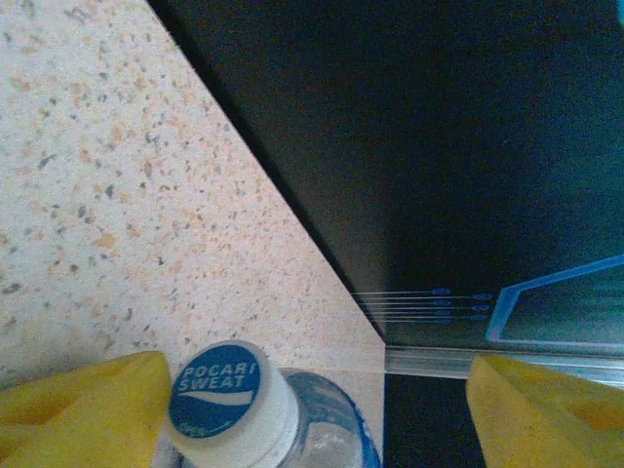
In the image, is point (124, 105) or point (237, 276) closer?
point (124, 105)

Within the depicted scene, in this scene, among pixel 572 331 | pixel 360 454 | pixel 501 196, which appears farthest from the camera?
pixel 572 331

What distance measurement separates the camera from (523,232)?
24.9cm

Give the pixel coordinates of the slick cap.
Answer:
(226, 391)

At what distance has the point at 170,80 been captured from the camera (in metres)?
0.13

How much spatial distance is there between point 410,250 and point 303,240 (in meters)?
0.09

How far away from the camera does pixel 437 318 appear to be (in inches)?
17.65

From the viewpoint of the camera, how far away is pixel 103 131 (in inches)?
4.08

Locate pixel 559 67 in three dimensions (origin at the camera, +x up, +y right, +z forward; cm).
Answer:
(6.1, 9.0, 13.7)

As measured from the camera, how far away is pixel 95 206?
10.0cm

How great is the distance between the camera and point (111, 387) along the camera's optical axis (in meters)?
0.07

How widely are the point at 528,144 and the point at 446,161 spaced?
3.7 cm

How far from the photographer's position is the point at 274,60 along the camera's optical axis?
5.70 inches

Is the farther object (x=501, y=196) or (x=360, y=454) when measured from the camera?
(x=501, y=196)

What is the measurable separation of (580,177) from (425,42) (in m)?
0.12

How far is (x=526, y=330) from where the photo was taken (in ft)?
1.50

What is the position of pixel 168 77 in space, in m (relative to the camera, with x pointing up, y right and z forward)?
(0.054, -0.050, 0.130)

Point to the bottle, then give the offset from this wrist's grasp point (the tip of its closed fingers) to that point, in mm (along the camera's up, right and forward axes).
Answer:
[331, 429], offset (-23, 4, 17)

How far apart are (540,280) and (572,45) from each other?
238 millimetres
